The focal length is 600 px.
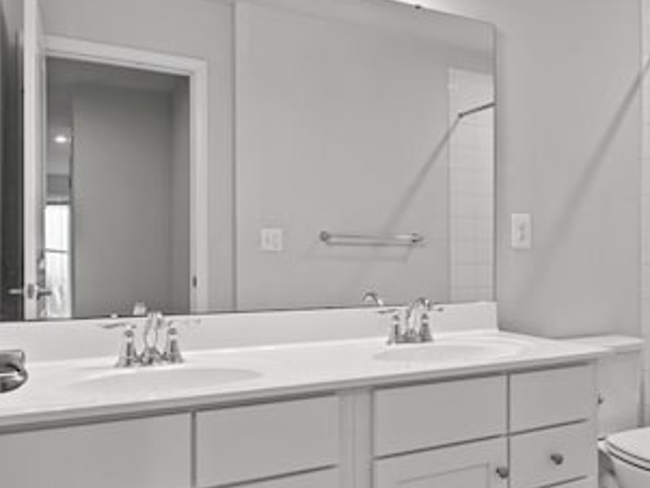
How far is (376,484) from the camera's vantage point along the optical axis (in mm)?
1401

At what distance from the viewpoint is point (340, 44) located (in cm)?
197

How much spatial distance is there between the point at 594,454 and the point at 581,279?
84 cm

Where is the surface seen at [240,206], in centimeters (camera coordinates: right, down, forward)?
(-23, -11, 183)

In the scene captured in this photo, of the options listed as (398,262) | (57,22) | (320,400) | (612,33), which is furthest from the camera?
(612,33)

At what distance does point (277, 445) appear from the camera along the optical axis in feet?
4.30

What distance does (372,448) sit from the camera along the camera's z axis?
4.61 ft

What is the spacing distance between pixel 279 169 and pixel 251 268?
31cm

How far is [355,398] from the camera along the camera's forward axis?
1.40m

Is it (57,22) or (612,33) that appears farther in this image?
(612,33)

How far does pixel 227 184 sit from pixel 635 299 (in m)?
1.78

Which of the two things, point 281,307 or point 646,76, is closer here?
point 281,307

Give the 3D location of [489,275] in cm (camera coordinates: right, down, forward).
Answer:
(61, 12, 215)

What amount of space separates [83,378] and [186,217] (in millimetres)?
516

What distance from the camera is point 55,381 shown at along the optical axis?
1442mm

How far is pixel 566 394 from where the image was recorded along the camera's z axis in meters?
1.62

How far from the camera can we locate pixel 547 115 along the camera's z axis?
227 centimetres

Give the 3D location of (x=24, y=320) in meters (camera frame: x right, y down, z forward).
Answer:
(-0.71, 0.19, 1.63)

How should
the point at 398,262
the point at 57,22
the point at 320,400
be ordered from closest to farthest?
the point at 320,400
the point at 57,22
the point at 398,262

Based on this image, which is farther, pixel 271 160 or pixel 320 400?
pixel 271 160

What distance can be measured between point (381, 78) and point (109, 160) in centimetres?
88

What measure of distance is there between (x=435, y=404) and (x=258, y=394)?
0.45m

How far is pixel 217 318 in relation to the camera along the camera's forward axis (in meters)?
1.79
